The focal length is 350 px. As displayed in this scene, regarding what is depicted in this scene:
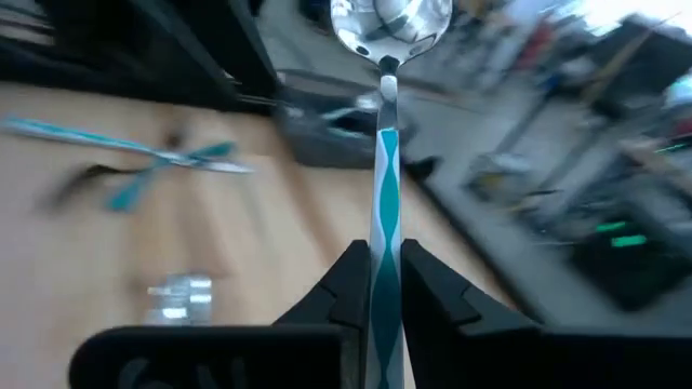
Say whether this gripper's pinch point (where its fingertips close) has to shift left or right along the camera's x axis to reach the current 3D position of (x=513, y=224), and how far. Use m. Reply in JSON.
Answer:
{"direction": "right", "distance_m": 1.144}

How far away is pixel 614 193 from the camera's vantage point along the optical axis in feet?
7.81

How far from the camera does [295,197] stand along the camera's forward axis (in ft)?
1.40

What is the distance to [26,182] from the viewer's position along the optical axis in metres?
0.30

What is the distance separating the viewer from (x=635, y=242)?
2.17 m

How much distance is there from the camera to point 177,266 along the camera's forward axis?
0.29m

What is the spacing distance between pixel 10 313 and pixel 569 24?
3.59 metres

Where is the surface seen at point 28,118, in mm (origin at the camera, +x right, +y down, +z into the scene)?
(-328, -77, 351)

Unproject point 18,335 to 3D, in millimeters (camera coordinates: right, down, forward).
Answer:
(-206, 87, 215)

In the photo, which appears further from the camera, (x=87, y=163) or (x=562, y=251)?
(x=562, y=251)

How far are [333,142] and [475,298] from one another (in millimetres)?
428

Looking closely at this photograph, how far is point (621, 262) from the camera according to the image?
2.22 metres

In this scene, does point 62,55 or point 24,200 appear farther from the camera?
point 62,55

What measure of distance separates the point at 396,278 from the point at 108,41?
0.17 meters

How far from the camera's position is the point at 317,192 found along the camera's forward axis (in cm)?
45.1

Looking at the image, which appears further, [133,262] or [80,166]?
[80,166]

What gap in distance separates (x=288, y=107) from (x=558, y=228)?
9.059ft

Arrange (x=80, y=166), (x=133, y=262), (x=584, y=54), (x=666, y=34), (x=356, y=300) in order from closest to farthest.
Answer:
(x=356, y=300) < (x=133, y=262) < (x=80, y=166) < (x=666, y=34) < (x=584, y=54)

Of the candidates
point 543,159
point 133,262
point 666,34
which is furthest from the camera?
point 543,159

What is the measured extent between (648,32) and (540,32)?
903 millimetres

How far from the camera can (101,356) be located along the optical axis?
35 millimetres

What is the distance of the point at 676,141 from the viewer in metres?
2.28

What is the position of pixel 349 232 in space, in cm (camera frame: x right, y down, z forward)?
(-0.3, 4.5, 41.6)

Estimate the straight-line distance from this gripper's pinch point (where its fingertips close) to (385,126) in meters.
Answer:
0.04

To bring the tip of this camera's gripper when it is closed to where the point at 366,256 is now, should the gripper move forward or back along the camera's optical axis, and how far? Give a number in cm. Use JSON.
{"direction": "back", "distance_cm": 1.8}

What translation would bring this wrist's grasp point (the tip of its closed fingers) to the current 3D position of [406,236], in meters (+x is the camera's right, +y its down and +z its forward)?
(0.059, 0.035, 0.345)
